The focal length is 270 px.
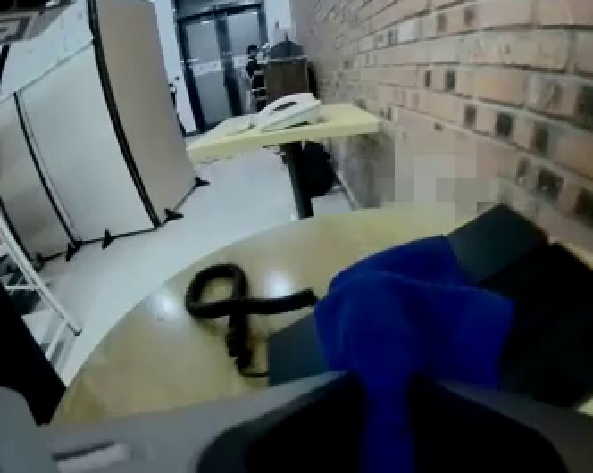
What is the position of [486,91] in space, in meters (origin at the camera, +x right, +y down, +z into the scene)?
(0.305, -0.257, 0.347)

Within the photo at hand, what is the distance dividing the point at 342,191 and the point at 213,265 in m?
1.860

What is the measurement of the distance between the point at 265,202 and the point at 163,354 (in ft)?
6.750

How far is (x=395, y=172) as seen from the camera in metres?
0.878

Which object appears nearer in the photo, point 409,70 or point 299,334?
point 299,334

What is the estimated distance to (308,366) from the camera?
0.153 meters

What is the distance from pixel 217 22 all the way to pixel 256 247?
6.054m

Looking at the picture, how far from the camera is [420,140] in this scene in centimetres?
64.0

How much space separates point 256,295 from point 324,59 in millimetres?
2113

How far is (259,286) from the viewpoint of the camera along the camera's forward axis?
281 millimetres

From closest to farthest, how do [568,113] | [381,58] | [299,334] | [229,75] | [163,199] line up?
[299,334] < [568,113] < [381,58] < [163,199] < [229,75]

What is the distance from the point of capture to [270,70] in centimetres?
239.4

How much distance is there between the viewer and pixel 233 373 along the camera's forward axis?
204 millimetres

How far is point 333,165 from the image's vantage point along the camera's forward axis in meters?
2.191

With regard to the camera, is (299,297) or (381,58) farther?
(381,58)

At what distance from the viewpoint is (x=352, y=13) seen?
977mm

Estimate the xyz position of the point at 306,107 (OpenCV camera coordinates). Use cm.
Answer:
(1.5, -40.0, 81.4)

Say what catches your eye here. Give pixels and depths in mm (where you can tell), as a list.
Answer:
- table (154, 340): 253 mm
- phone (288, 113): 837 mm
- cord (227, 293)
- blue cloth (413, 313)
